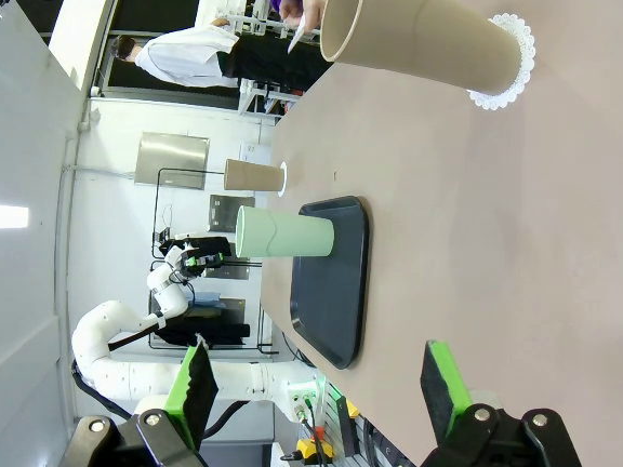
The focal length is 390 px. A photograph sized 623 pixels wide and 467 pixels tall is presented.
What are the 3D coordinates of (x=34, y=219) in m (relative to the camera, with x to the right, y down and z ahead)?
(-2.459, -0.136, 2.881)

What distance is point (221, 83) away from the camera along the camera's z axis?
2676 millimetres

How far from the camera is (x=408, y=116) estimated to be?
46.1cm

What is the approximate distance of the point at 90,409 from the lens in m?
3.681

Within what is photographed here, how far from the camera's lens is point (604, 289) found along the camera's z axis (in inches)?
8.08

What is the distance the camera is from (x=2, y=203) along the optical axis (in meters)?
2.291

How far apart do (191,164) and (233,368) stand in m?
3.640

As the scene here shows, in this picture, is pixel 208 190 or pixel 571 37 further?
pixel 208 190

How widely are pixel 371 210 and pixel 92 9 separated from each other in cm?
485.2

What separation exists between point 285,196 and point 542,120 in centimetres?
78.6

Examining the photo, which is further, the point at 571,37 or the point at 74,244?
the point at 74,244

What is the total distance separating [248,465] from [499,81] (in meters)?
5.131

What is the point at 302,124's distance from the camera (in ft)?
2.984

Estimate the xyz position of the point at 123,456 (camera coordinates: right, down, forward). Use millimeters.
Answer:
(-54, 64, 91)

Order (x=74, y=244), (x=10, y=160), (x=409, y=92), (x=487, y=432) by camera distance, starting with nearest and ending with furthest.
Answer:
(x=487, y=432), (x=409, y=92), (x=10, y=160), (x=74, y=244)

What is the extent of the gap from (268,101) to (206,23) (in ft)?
3.097

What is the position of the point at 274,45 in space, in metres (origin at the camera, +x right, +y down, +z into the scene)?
(-0.240, -1.209, 2.330)

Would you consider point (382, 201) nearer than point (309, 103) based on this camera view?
Yes

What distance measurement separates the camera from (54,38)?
345.1 cm

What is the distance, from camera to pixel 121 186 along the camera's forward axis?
13.122ft

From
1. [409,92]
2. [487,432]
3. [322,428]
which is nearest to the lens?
[487,432]

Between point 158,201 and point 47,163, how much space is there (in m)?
1.358

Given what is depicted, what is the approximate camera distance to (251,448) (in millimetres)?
4349
